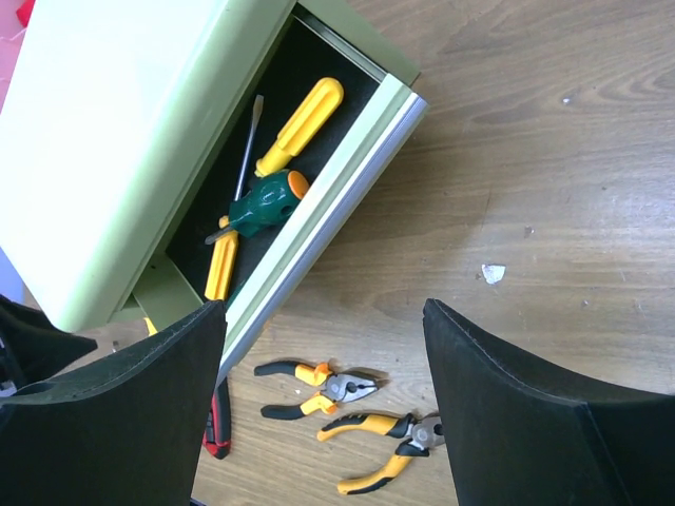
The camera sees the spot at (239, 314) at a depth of 25 centimetres.
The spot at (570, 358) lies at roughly 28 centimetres from the camera.
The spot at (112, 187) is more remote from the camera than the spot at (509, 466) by 16 centimetres.
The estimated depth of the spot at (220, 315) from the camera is 14 centimetres.
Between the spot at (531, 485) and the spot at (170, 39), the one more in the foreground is the spot at (531, 485).
